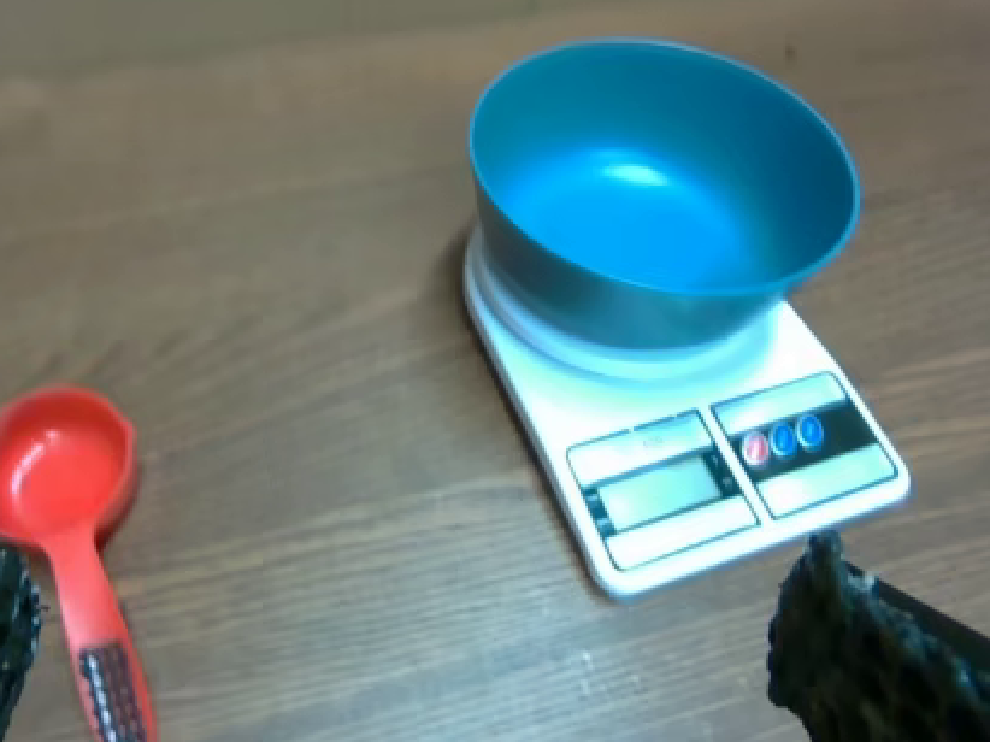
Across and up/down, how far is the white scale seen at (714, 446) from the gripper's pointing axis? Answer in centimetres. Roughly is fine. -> right by 13, down by 13
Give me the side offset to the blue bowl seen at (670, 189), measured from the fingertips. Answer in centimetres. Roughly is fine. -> right by 13
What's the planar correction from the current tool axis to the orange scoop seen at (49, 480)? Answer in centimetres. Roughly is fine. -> left by 16, down by 14
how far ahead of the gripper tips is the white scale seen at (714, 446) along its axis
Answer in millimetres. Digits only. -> 209
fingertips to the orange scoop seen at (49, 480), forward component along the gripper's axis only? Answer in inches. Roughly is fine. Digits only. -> 8
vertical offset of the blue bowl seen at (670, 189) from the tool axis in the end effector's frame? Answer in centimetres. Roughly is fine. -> down by 5
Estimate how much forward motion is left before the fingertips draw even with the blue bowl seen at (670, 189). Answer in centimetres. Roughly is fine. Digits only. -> 33
